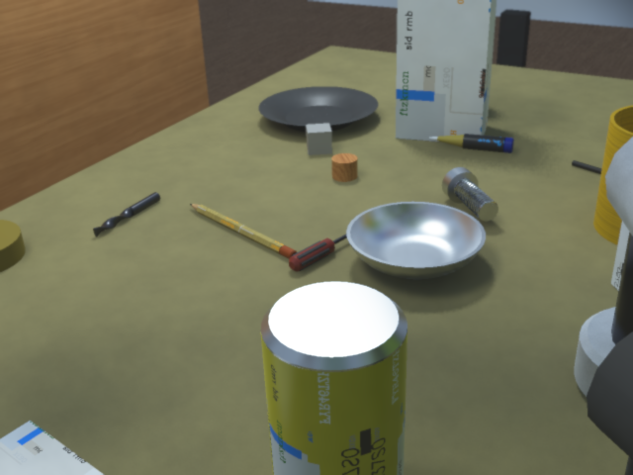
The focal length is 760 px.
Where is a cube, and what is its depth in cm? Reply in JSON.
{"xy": [318, 139], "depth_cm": 81.4}
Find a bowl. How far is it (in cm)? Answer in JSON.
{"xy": [415, 238], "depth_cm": 64.3}
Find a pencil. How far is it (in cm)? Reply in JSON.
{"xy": [244, 231], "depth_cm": 66.0}
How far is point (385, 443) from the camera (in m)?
0.34
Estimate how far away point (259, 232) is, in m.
0.67
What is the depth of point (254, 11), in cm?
540.0
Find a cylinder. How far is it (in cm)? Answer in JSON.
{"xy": [344, 167], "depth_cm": 75.1}
